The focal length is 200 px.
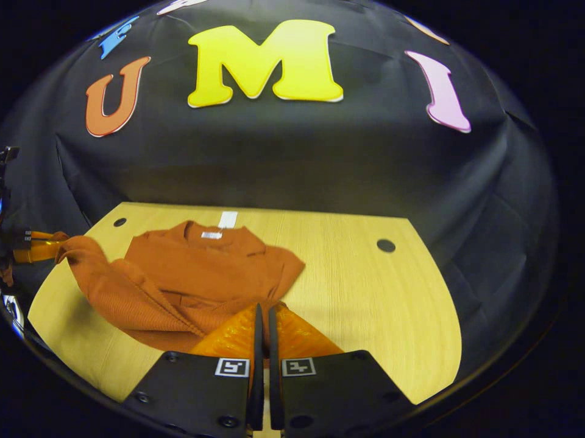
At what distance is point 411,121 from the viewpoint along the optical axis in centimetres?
36.5

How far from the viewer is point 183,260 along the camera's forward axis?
37.6cm

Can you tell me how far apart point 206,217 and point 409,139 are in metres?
0.64

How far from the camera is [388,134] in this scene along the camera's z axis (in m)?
0.40

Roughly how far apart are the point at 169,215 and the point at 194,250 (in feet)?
0.82

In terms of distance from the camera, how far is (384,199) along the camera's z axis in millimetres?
547

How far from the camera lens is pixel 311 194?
55.0 cm

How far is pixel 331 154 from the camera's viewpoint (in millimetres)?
449

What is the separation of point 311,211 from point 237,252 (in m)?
0.28

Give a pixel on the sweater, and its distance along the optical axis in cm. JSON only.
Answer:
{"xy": [205, 267], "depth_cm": 36.8}

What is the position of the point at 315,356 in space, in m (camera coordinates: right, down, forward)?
(0.015, 0.076, 0.074)

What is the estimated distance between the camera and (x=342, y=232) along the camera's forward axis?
1.752 ft

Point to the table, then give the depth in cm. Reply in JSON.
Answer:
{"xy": [364, 292], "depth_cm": 35.7}

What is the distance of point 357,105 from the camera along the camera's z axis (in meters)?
0.36

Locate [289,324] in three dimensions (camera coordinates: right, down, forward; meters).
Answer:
(0.000, 0.078, 0.110)

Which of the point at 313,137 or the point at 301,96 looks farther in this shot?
the point at 313,137

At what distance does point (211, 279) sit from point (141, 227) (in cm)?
37.2

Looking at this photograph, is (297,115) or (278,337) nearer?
(278,337)
